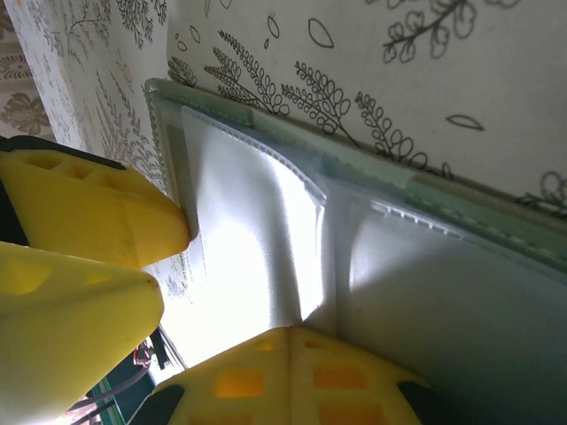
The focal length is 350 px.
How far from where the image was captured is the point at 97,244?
0.398 ft

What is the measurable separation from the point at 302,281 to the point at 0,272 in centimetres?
6.6

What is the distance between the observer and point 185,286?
19.1 centimetres

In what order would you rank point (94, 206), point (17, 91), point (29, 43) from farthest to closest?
point (17, 91)
point (29, 43)
point (94, 206)

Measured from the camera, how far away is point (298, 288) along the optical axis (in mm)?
88

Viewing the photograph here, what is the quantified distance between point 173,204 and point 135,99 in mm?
59

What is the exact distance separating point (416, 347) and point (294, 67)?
59mm

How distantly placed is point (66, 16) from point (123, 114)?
83 mm

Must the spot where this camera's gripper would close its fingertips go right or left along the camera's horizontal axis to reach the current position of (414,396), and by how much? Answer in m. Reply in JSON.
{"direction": "right", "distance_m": 0.021}

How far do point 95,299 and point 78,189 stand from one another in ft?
0.177

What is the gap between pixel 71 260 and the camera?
0.081 meters

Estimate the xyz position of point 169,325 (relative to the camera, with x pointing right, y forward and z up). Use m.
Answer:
(-0.096, 0.284, -0.093)

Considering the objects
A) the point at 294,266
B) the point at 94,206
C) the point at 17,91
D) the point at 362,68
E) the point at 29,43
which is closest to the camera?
the point at 362,68

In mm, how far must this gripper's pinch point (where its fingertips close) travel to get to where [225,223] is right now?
41

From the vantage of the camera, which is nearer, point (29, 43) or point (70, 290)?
point (70, 290)

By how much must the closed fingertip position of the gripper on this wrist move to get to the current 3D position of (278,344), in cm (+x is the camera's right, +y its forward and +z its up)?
(-0.3, -1.4, 0.5)

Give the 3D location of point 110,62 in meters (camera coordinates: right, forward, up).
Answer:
(-0.083, 0.162, 0.071)

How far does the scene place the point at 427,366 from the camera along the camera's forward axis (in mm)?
66

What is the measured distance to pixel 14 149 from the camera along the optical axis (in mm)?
118

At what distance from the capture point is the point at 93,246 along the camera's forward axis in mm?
121

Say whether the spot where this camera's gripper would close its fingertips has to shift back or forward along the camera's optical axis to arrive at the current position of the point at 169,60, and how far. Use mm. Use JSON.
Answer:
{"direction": "forward", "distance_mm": 17}

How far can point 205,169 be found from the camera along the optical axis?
105 millimetres

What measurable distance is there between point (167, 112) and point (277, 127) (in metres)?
0.052

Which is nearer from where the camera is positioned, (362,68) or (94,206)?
(362,68)

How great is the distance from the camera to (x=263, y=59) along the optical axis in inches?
2.90

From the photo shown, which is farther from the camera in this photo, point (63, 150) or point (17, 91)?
point (17, 91)

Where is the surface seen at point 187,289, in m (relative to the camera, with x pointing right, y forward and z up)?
(-0.054, 0.189, -0.042)
